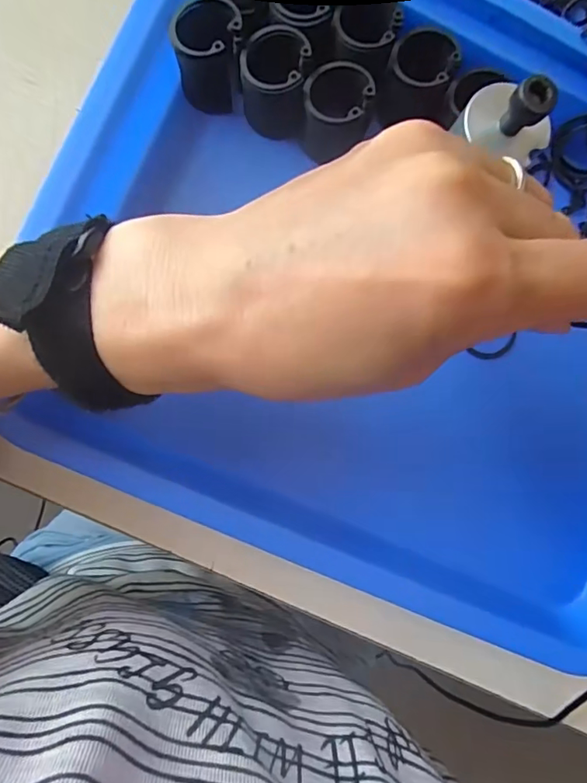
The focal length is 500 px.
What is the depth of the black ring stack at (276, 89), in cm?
26.8
